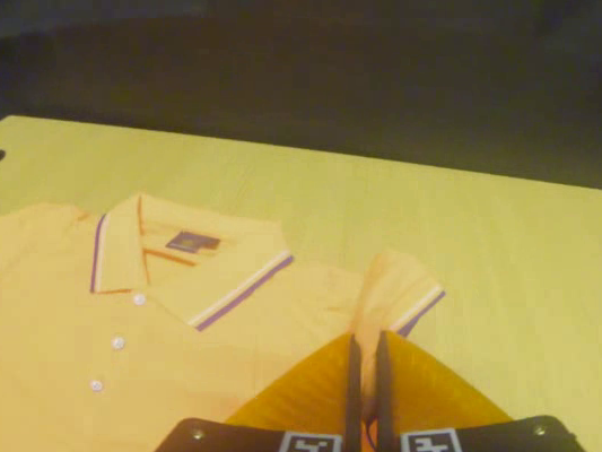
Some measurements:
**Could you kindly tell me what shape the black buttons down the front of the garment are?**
Round, but they're white, not black.

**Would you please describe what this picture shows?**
A two-fingered gripper holds part of the sleeve of an orange polo shirt with striped trim, which is spread out on a light-coloured table against a dark background.

**depth check: the orange polo shirt at (93, 331) vs pixel (287, 70), which is farther**
pixel (287, 70)

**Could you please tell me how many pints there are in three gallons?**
There are 24 pints in three gallons.

**From this vantage point, how far off is pixel (472, 237) in centimetres? Spell it out.**
thirty-one centimetres

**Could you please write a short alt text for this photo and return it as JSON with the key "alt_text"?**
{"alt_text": "A gripper pinching the sleeve of an orange polo shirt laid out on a light table"}

**Give the depth of the pale wooden tabletop at (544, 307) relative to the camera. Use centimetres. Spell it out.**
twenty-four centimetres

